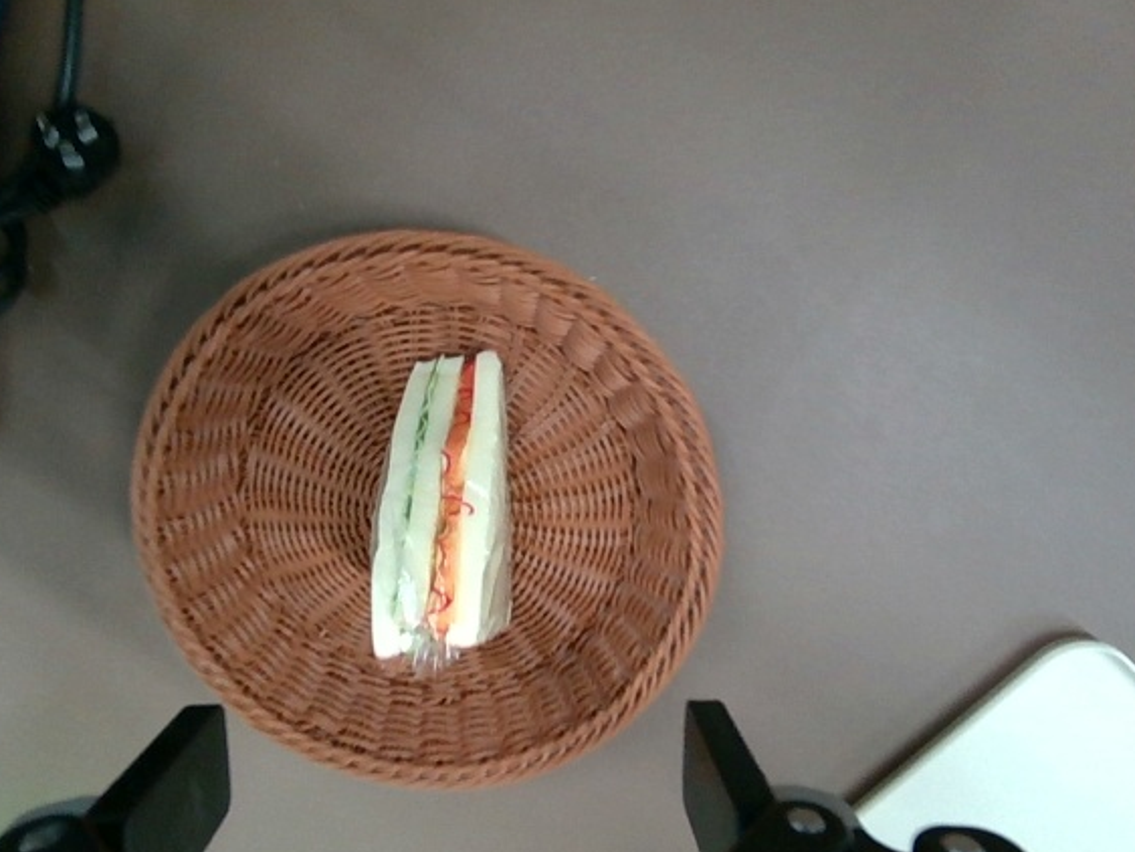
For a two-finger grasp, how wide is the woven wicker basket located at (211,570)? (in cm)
29.2 centimeters
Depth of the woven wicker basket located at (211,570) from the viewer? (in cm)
41.9 centimeters
